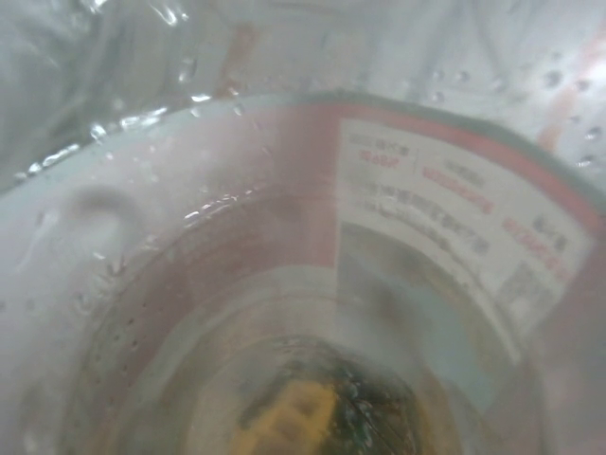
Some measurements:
[INFO] the spot at pixel (485, 33) observed depth: 17.0 cm
[INFO] depth reading for the spot at pixel (375, 25): 16.9 cm
[INFO] depth of the spot at pixel (119, 80): 15.4 cm
[INFO] the spot at pixel (312, 33)–the spot at pixel (169, 90) distance: 6.9 cm
[INFO] the spot at pixel (368, 49) depth from viewpoint: 16.9 cm
[INFO] Distance (the spot at pixel (112, 73), the spot at pixel (368, 49)): 11.3 cm
